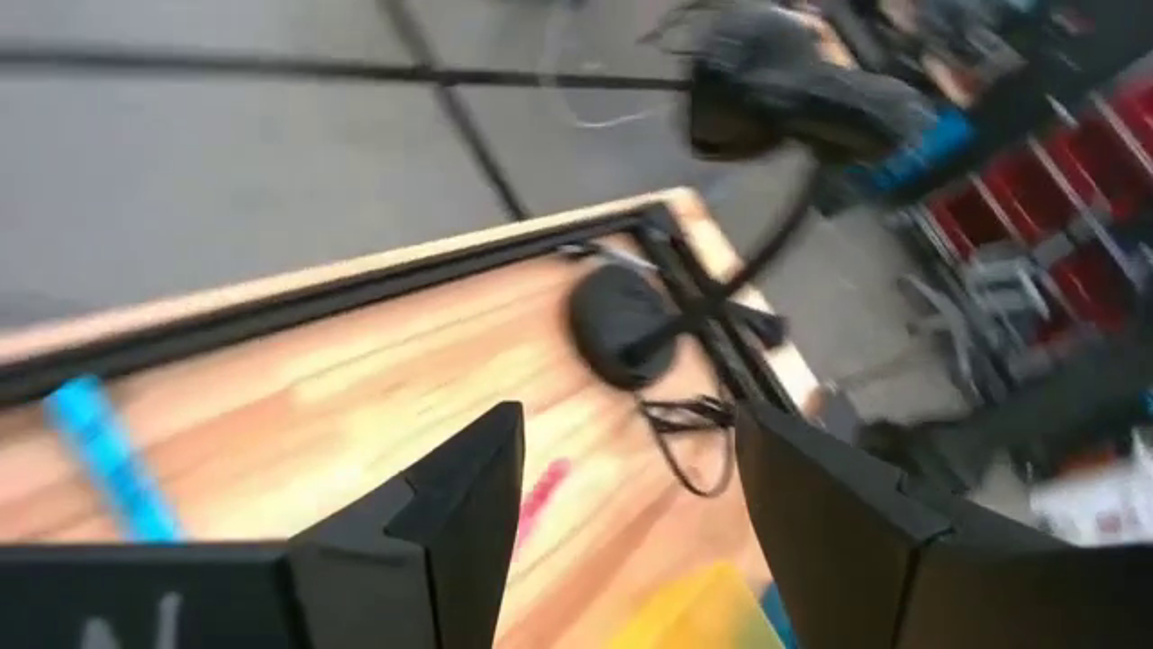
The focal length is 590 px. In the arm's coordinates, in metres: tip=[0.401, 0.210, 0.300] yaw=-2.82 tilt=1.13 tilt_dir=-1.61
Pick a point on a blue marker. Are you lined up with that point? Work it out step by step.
Blue marker: at (90, 426)
Spot straight below the gripper: below the picture
Error right in the picture ≈ -0.114 m
Error up in the picture ≈ 0.090 m
Picture right, in the arm's axes = (cos(yaw), sin(yaw)) = (cos(-2.82), sin(-2.82)) = (-0.949, -0.316)
Picture up, in the arm's axes = (-sin(yaw), cos(yaw)) = (0.316, -0.949)
Move = error right × picture right + error up × picture up = -0.114 × (-0.949, -0.316) + 0.090 × (0.316, -0.949) = (0.137, -0.049) m
New position = tip + move = (0.401, 0.210) + (0.137, -0.049) = (0.538, 0.161) m
Distance to move = √(0.137² + (-0.049)²) = 0.145 m
Lined up (within 0.02 m)? 0.145 ≥ 0.02, so no
